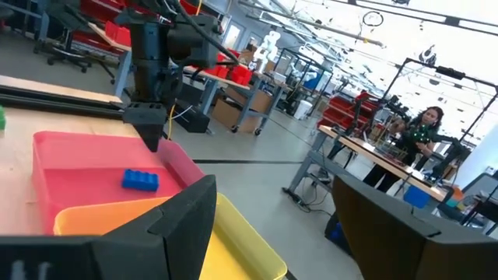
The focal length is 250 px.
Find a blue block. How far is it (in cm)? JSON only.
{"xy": [138, 180], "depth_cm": 46.0}
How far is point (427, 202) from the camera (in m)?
2.260
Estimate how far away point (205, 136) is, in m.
3.199
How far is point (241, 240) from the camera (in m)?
0.417
